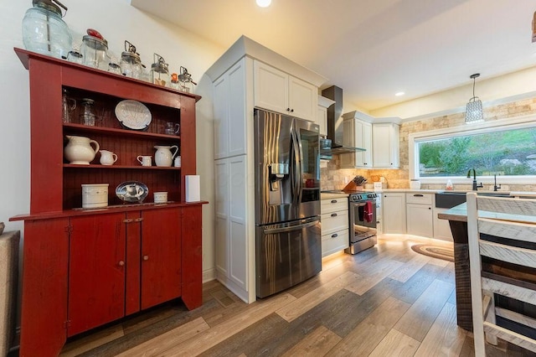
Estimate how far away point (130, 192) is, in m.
1.755
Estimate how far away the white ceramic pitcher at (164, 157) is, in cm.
188.7
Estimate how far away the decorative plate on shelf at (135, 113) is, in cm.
180.5
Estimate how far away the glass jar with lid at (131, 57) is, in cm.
176.1
